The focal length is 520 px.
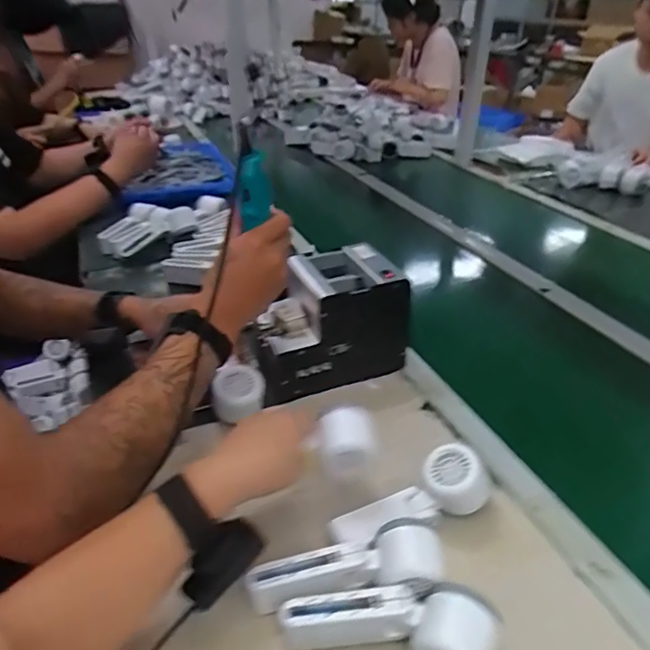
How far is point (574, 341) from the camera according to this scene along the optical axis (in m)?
1.243

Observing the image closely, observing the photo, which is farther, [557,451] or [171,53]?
[171,53]

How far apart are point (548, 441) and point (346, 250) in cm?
98.7

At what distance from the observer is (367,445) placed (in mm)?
500

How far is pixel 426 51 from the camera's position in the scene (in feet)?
6.527

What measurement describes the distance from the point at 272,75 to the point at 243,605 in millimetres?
1931

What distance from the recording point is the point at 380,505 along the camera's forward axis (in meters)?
0.521

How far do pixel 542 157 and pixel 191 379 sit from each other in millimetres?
1287

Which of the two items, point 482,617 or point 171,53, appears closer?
point 482,617

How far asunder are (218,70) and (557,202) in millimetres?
1260

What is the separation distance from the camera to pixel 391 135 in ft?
5.166

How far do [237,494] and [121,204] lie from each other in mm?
830

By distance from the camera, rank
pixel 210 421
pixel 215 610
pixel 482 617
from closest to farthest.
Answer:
pixel 482 617, pixel 215 610, pixel 210 421

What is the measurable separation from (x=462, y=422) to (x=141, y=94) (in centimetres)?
171.7

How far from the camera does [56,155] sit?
3.984 ft

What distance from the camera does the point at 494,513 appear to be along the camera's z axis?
20.09 inches

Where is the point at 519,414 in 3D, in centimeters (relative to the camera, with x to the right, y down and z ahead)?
(51.8, 23.9, 139.7)

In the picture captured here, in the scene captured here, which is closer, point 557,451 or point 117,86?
point 557,451

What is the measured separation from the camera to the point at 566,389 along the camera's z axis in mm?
1328

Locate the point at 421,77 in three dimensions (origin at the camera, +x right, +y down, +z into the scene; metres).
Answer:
(0.392, -1.009, 2.138)

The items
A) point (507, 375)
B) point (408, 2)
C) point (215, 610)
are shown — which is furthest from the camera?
point (408, 2)

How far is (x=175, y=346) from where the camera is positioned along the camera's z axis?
51.1cm

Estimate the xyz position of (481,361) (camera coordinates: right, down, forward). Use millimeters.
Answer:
(396, 93, 1326)
